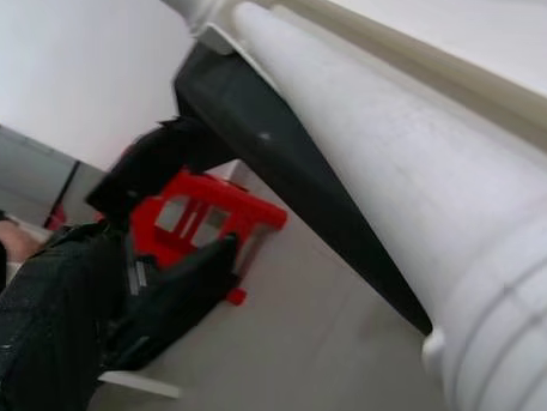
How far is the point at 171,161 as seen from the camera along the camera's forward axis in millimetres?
239

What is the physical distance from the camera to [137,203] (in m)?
0.244

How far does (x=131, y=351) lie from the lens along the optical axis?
181 millimetres

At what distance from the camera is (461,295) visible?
0.434 feet

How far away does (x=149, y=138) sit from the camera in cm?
23.1

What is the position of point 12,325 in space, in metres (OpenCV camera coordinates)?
(-0.041, 0.019, 0.074)

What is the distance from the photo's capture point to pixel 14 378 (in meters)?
0.063

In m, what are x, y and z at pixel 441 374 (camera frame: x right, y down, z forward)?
(0.043, 0.044, 0.131)

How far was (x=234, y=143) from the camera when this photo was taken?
0.370 metres

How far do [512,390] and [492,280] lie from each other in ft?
0.086

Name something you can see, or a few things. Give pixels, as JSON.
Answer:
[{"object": "red stool", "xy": [201, 216]}]

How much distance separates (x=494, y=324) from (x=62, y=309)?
0.317 ft

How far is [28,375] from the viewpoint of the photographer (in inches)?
2.60

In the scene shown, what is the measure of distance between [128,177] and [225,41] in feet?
0.729
